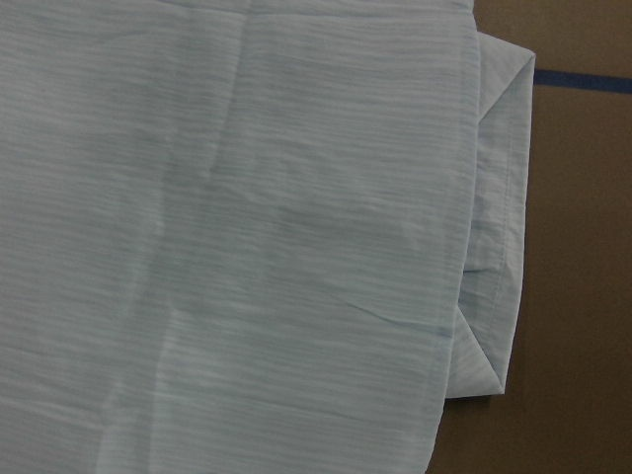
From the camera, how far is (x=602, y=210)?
10.31 inches

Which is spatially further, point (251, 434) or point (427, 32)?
point (427, 32)

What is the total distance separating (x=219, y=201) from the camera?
0.886 ft

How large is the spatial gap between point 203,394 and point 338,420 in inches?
2.99

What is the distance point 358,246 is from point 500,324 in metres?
0.090

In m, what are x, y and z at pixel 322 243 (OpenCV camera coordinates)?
(0.003, 0.005, 0.265)

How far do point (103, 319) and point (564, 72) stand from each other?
310 millimetres

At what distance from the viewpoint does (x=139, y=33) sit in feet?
0.946

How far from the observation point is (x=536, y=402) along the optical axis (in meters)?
0.249

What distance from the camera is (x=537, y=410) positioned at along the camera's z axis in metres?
0.249

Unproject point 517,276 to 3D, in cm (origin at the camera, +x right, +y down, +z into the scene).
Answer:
(11.3, 2.3, 25.8)

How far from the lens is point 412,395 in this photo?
0.249 meters

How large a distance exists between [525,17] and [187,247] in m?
0.249

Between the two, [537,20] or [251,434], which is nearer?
[251,434]

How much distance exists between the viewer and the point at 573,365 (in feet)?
0.824

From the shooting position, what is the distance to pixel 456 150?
265 mm

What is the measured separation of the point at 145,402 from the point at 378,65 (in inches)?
9.42

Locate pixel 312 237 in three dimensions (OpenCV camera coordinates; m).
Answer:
(-0.003, 0.001, 0.266)

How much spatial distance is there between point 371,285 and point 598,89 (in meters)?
0.180

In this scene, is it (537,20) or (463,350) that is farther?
(537,20)

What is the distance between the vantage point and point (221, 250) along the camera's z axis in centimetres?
26.7
